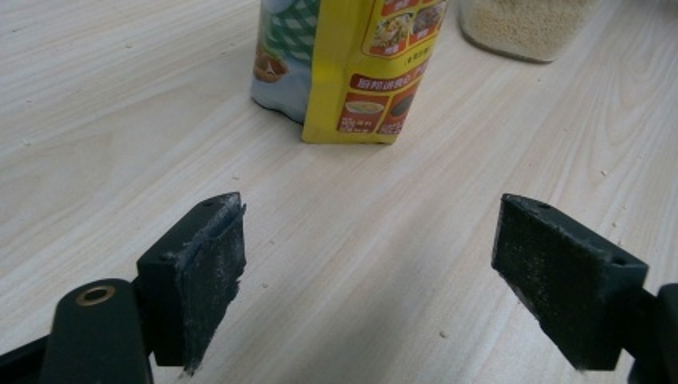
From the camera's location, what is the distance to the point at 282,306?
0.12m

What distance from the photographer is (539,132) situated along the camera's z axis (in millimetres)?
193

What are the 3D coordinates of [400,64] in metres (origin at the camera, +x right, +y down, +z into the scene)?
(0.022, -0.044, 0.119)

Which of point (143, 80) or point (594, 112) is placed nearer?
point (143, 80)

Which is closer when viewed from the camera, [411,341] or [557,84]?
[411,341]

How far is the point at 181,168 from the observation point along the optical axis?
0.477 feet

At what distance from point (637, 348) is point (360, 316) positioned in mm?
77

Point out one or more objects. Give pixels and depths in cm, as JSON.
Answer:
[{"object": "pouch", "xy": [357, 66], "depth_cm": 11.7}]

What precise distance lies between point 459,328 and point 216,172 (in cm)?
11.4

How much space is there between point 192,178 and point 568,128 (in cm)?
20.4

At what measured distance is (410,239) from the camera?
143 mm

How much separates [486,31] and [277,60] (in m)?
0.15

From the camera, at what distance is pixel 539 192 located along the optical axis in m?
0.17

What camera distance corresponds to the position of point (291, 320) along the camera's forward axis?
0.12 metres

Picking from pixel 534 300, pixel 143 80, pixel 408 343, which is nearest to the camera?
pixel 534 300

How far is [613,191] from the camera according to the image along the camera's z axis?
0.577 feet

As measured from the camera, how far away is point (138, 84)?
168mm

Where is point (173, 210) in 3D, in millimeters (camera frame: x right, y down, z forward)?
(-64, 8, 135)
